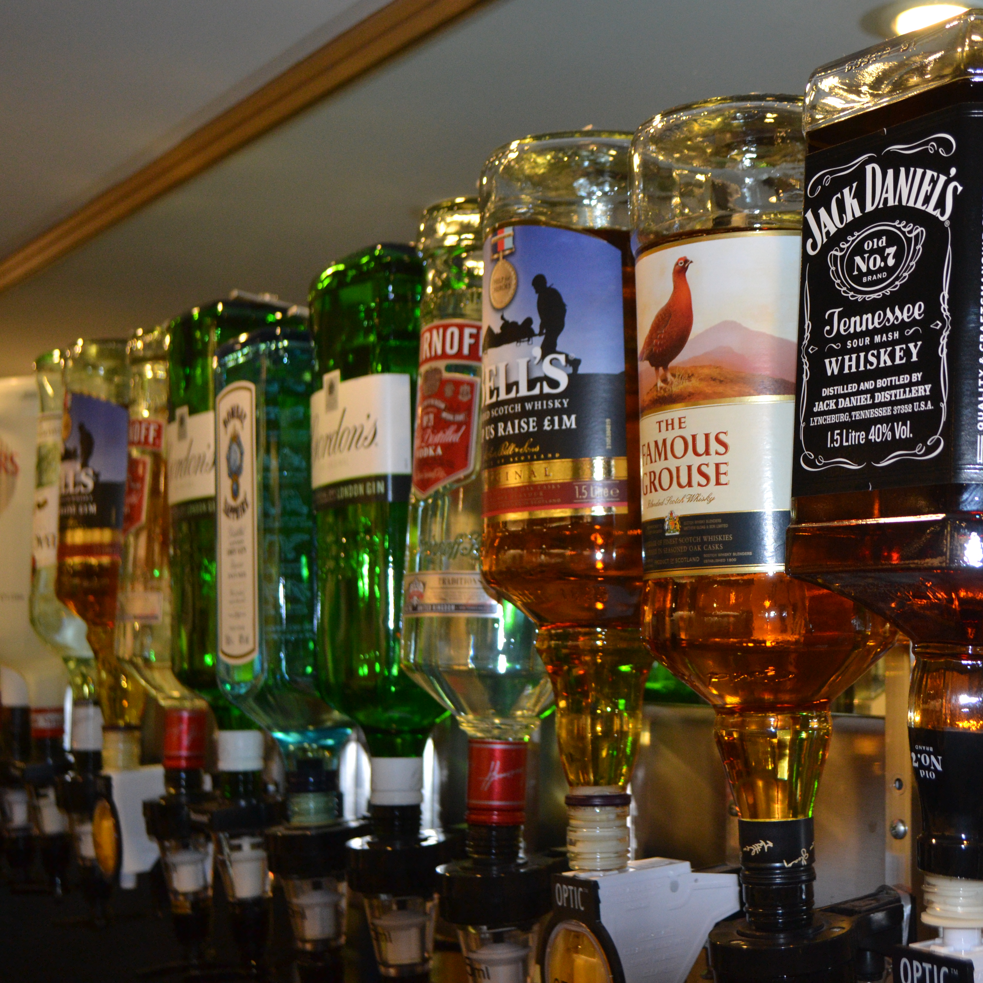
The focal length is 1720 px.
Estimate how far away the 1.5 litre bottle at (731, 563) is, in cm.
73.1
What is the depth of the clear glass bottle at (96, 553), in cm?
140.7
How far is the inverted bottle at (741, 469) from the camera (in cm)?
73.1
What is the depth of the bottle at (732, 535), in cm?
73.1
